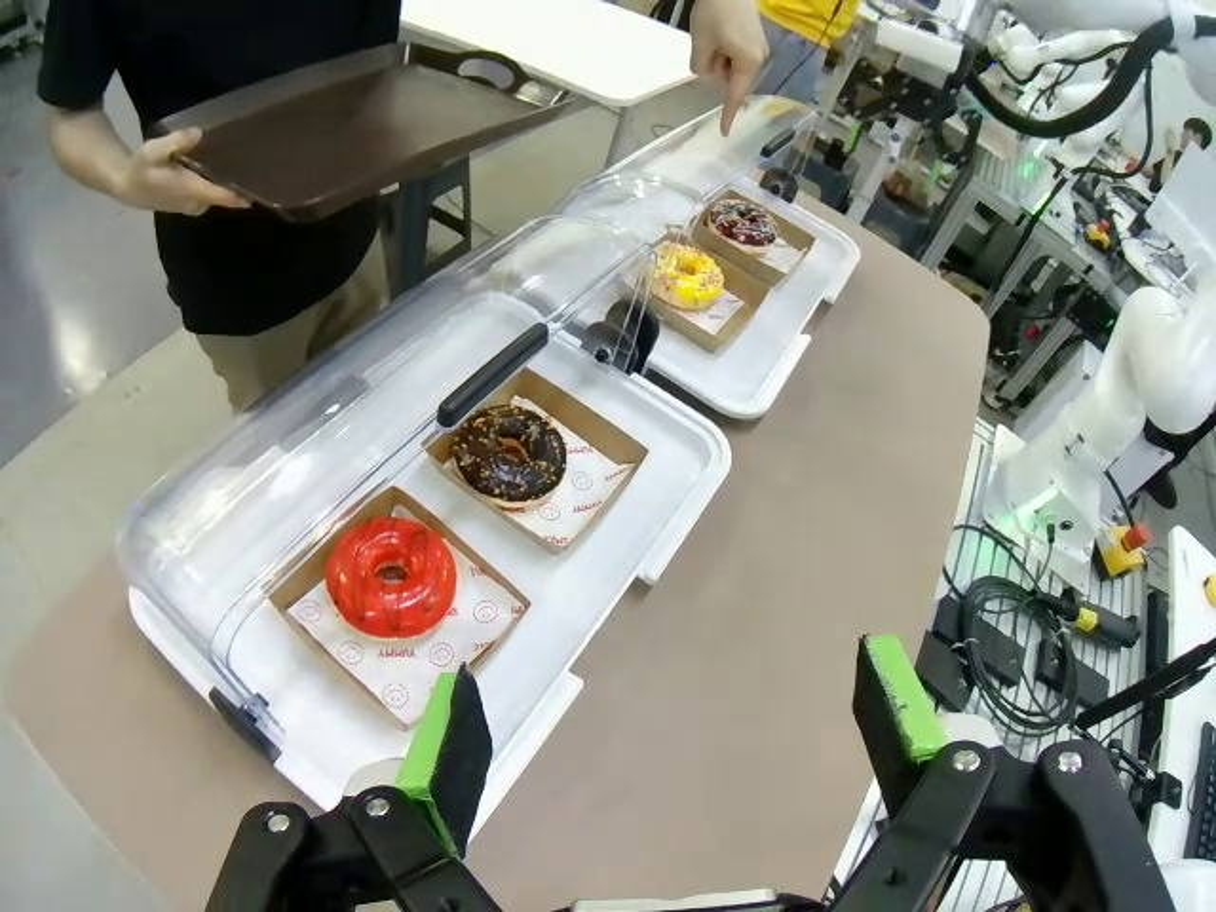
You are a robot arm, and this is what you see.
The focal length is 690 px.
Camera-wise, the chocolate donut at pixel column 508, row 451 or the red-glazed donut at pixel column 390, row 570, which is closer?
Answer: The red-glazed donut
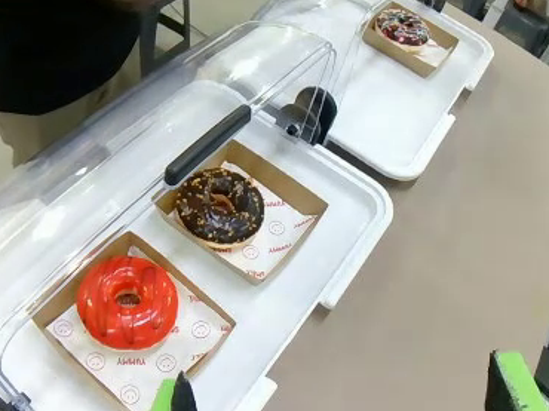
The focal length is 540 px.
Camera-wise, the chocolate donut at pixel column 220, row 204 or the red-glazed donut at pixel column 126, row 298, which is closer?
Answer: The red-glazed donut
